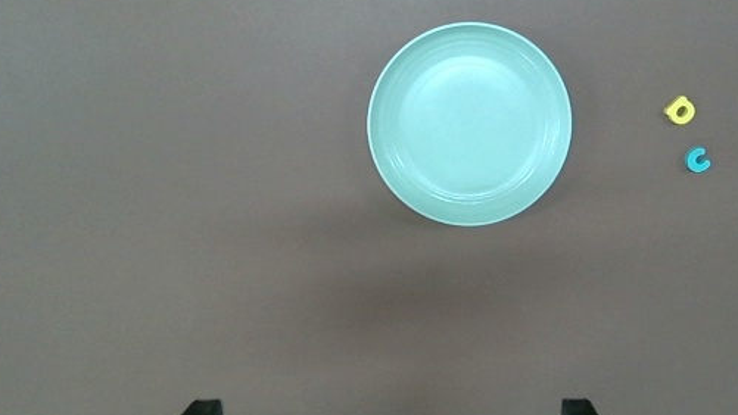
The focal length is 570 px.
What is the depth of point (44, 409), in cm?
64.4
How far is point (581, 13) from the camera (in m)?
0.55
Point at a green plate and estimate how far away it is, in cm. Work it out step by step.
Position in the image: (469, 124)
Endpoints: (367, 124), (572, 124)
Size in pixels = 572 − 367 = 205 px
Physical size ≈ 19.8 cm
Distance = focal length × physical size ÷ size in pixels = 570 × 19.8 ÷ 205 = 55.1 cm
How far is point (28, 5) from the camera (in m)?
0.55
